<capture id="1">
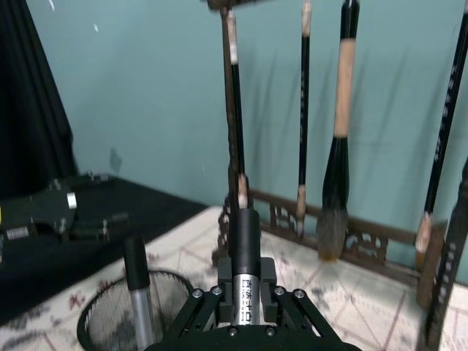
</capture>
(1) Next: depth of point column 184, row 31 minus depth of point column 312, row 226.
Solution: 0.073 metres
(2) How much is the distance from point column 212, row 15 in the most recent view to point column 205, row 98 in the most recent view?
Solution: 0.133 metres
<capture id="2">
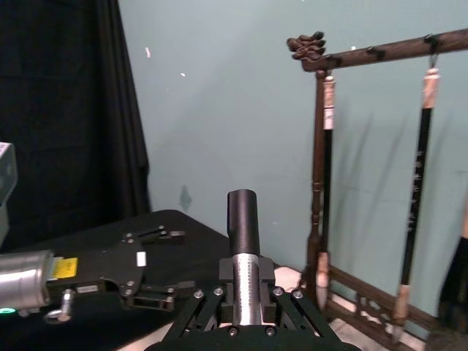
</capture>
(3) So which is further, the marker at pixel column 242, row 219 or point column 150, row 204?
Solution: point column 150, row 204
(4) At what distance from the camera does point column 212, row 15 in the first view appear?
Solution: 0.450 metres
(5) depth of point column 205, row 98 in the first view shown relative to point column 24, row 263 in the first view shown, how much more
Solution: 0.119 metres
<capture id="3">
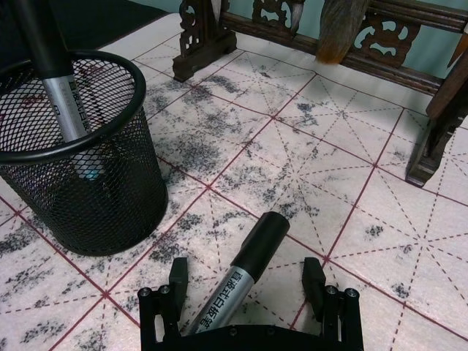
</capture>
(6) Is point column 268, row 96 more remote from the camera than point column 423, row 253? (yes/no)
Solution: yes
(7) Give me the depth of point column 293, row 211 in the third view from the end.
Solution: 0.360 metres
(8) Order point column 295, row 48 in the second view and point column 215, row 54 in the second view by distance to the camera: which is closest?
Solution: point column 295, row 48 in the second view
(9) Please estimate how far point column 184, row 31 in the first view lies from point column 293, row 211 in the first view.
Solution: 0.356 metres
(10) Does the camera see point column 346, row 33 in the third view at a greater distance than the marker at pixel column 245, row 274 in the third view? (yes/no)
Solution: yes
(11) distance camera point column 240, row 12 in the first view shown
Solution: 0.416 metres
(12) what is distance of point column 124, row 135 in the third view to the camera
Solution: 0.137 metres
